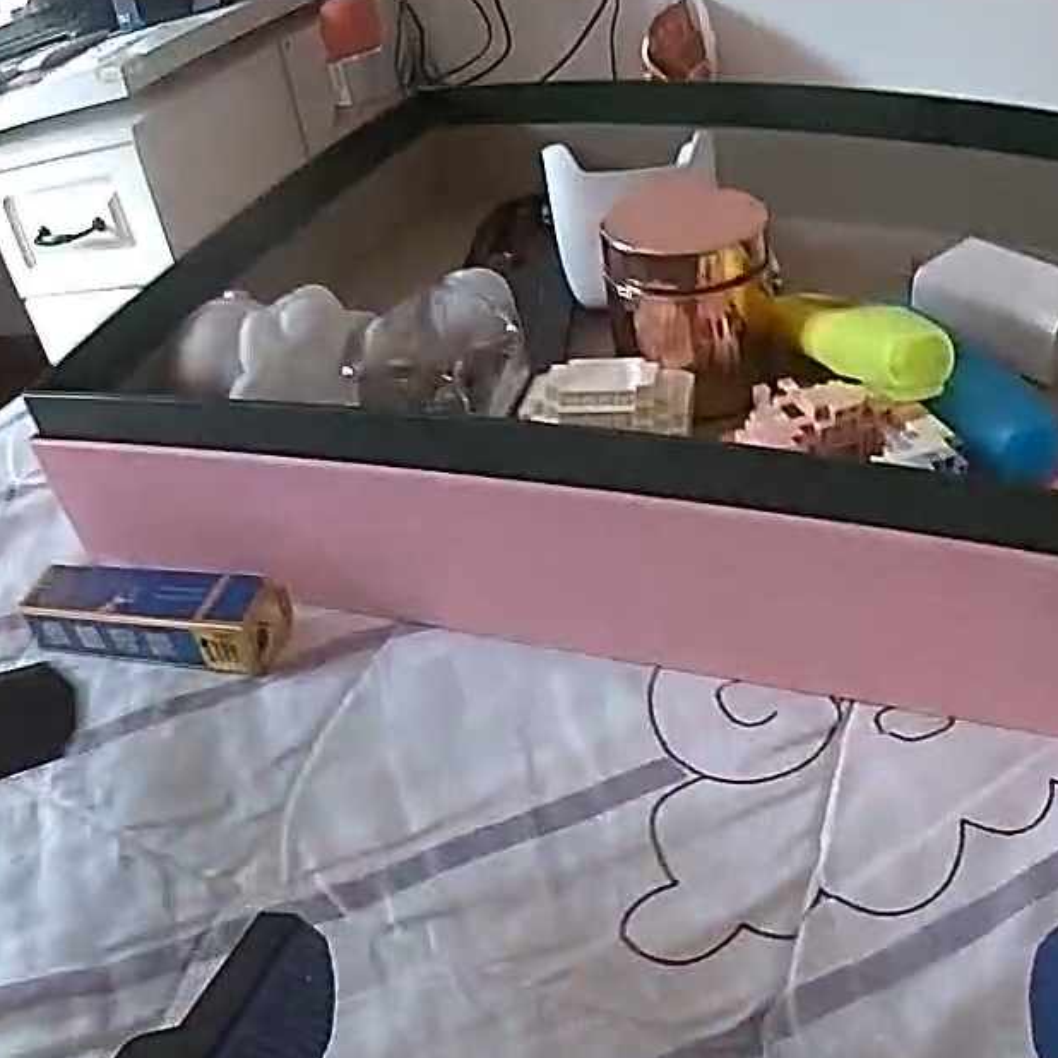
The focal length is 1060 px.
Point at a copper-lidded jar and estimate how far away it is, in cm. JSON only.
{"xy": [690, 252], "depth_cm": 25.2}
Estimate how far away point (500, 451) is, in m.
0.20
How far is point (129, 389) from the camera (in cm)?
26.7
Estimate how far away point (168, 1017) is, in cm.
17.6
